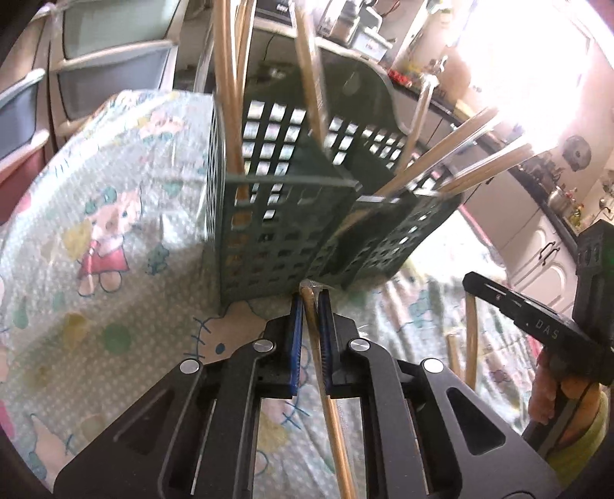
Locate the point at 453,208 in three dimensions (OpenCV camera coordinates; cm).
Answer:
(11.6, -2.9, 16.0)

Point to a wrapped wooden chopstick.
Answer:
(330, 415)

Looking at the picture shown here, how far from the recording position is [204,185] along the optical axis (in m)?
0.22

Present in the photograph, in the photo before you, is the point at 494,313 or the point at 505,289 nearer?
the point at 505,289

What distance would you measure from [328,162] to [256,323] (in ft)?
0.37

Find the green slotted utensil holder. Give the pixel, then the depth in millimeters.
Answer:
(284,227), 111 millimeters

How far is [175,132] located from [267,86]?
0.24 m

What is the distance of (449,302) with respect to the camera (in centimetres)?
23.1

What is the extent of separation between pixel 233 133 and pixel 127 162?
200 mm

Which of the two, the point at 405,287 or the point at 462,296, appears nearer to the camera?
the point at 405,287

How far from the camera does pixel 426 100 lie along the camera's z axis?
0.17 meters

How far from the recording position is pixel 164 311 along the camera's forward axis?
0.431ft

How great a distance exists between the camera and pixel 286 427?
0.367 feet

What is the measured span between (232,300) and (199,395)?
0.331ft

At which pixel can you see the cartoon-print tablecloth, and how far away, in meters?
(115, 238), 0.147 meters

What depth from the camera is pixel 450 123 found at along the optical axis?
41.42 inches

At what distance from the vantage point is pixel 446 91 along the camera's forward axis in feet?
4.18

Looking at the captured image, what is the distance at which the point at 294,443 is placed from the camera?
10.6 centimetres

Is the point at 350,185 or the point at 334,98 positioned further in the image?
the point at 334,98

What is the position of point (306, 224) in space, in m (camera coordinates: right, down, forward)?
(0.000, -0.010, 0.115)
